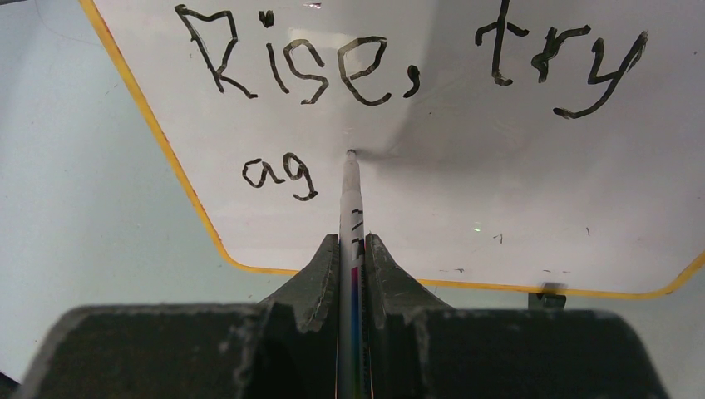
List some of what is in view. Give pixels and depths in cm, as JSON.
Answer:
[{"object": "slim white marker", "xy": [350, 195], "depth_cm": 15.5}]

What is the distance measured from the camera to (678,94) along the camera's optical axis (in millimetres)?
136

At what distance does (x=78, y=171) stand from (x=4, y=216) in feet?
0.280

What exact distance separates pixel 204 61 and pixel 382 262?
117 mm

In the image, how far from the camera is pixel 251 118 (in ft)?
0.562

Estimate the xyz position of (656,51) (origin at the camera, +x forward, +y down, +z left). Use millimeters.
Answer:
(127, -53, -108)

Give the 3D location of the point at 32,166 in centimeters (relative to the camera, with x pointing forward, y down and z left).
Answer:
(32.7, -3.2, 29.8)

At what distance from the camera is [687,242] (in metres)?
0.188

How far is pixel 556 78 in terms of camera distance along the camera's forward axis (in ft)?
0.452

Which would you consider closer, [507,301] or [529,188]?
[529,188]

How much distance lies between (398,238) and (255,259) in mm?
107

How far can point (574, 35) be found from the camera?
0.126 meters

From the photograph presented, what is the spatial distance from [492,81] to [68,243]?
0.367 metres

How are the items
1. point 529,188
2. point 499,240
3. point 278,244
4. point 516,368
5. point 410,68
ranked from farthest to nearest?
point 278,244
point 499,240
point 529,188
point 410,68
point 516,368

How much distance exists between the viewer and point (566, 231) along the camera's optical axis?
0.642 feet

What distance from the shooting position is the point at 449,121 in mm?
158

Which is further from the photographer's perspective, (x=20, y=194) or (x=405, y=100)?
(x=20, y=194)

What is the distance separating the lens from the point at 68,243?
0.317 m
